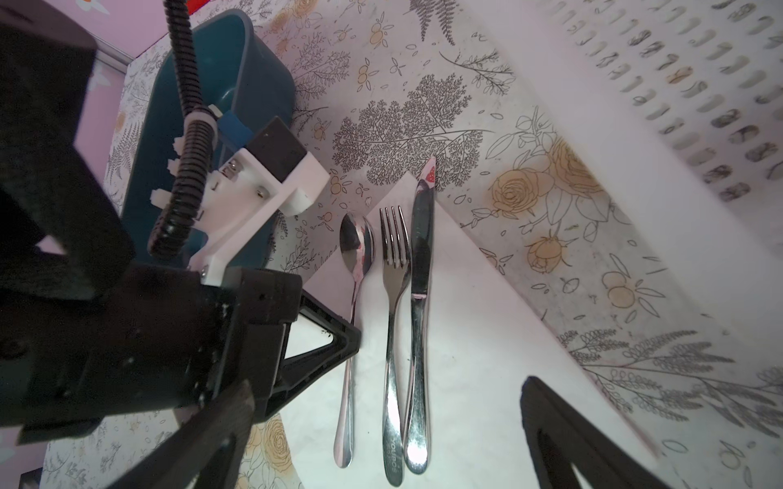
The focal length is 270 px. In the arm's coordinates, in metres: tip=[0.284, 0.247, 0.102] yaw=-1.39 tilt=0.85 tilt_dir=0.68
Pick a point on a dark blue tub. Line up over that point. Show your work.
Dark blue tub: at (254, 84)
Going straight down, the gripper lands at: (452, 359)
Error right in the image: about -0.130 m
Error up in the image: about 0.192 m
Image right, in the arm's axes = (cos(yaw), sin(yaw)) = (cos(-1.39), sin(-1.39)) = (0.180, -0.984)
Image up, in the arm's axes = (-sin(yaw), cos(yaw)) = (0.984, 0.180)
Move = error right * image right + error up * image up = -0.130 * (0.180, -0.984) + 0.192 * (0.984, 0.180) = (0.166, 0.162) m
Target = tip + move = (0.284, 0.247) + (0.166, 0.162) = (0.450, 0.409) m
Distance to move = sqrt(0.166^2 + 0.162^2) = 0.232 m
Lined up to begin with (within 0.02 m)? 0.232 >= 0.02, so no
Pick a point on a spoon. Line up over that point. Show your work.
Spoon: at (358, 250)
Going straight down, the gripper lands at: (452, 359)
Error right in the image: about -0.065 m
Error up in the image: about 0.070 m
Image right, in the arm's axes = (cos(yaw), sin(yaw)) = (cos(-1.39), sin(-1.39)) = (0.180, -0.984)
Image up, in the arm's axes = (-sin(yaw), cos(yaw)) = (0.984, 0.180)
Move = error right * image right + error up * image up = -0.065 * (0.180, -0.984) + 0.070 * (0.984, 0.180) = (0.057, 0.077) m
Target = tip + move = (0.284, 0.247) + (0.057, 0.077) = (0.341, 0.324) m
Distance to move = sqrt(0.057^2 + 0.077^2) = 0.096 m
Lined up to begin with (within 0.02 m)? 0.096 >= 0.02, so no
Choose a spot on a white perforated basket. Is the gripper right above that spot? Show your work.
White perforated basket: at (678, 84)
Going straight down, the gripper lands at: (452, 359)
Error right in the image: about 0.125 m
Error up in the image: about 0.129 m
Image right, in the arm's axes = (cos(yaw), sin(yaw)) = (cos(-1.39), sin(-1.39)) = (0.180, -0.984)
Image up, in the arm's axes = (-sin(yaw), cos(yaw)) = (0.984, 0.180)
Move = error right * image right + error up * image up = 0.125 * (0.180, -0.984) + 0.129 * (0.984, 0.180) = (0.149, -0.100) m
Target = tip + move = (0.284, 0.247) + (0.149, -0.100) = (0.433, 0.147) m
Distance to move = sqrt(0.149^2 + (-0.100)^2) = 0.179 m
Lined up (within 0.02 m)? 0.179 >= 0.02, so no
